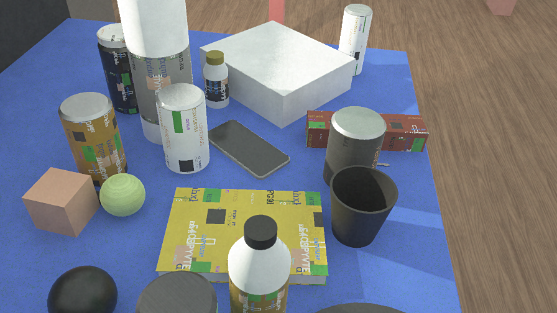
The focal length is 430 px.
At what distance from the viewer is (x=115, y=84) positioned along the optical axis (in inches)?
27.73

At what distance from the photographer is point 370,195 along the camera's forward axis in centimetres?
57.0

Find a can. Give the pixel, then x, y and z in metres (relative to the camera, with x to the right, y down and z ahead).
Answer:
(353, 140), at (0.097, -0.021, 0.558)

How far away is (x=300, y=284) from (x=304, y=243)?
0.049 meters

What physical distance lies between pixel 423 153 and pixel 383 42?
197.6 cm

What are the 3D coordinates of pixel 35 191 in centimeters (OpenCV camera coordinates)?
(-29.6, 4.3, 52.7)

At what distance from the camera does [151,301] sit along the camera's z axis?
0.353 m

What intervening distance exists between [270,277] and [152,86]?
357 millimetres

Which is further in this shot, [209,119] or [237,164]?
[209,119]

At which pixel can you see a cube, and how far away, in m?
[62, 202], 0.516 m

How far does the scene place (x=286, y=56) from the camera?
79.6 cm

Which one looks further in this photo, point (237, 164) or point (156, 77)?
point (237, 164)

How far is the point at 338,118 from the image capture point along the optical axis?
0.581 meters

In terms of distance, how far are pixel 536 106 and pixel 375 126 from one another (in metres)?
1.891

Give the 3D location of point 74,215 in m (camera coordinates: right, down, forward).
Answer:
(-0.252, 0.073, 0.534)

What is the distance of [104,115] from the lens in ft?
1.806

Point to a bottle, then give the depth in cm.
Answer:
(259, 269), 38.7 cm

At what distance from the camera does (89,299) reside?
421mm

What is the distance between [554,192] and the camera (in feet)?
5.365

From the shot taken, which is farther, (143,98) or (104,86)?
(104,86)
